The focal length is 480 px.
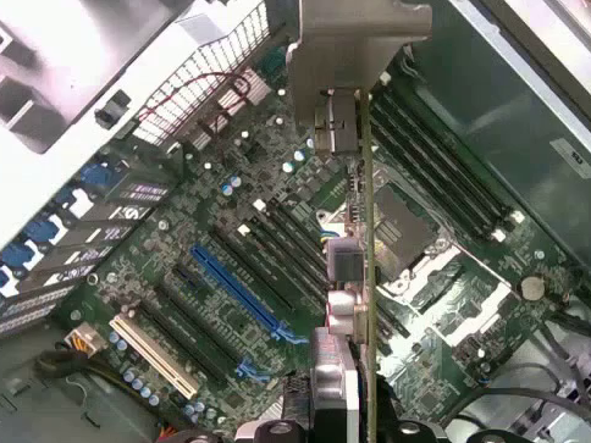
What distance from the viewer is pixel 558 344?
0.38m

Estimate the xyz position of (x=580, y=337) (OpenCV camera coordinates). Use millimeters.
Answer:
(233, 95, 377)

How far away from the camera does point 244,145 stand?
0.38 m

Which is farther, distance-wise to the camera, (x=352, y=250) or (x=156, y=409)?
(x=156, y=409)

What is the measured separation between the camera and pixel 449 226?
37.5cm

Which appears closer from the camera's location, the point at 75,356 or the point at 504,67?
the point at 504,67

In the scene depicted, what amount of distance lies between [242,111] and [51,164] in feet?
0.57

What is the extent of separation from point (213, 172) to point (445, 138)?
18.2cm

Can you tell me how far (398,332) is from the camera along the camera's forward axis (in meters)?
0.38

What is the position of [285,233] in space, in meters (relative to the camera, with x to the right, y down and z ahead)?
(-0.008, 0.010, 0.378)

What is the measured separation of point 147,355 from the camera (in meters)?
0.38

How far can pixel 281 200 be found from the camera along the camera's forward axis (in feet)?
1.24

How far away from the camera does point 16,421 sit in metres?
0.30

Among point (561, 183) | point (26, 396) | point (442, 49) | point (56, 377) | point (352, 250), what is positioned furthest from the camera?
point (56, 377)

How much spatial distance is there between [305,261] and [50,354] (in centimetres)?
20.6

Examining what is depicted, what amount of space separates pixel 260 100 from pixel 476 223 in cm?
19.5

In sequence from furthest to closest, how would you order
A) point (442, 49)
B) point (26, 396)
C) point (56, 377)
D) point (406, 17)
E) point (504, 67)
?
point (56, 377) → point (26, 396) → point (442, 49) → point (504, 67) → point (406, 17)

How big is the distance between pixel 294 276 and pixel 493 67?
8.13 inches

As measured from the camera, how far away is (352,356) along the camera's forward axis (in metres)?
0.13

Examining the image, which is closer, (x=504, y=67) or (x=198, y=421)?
(x=504, y=67)

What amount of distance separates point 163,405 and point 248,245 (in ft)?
0.48

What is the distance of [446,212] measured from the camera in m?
0.37

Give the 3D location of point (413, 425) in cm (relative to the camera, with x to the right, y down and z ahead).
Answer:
(2.7, 4.7, 10.8)
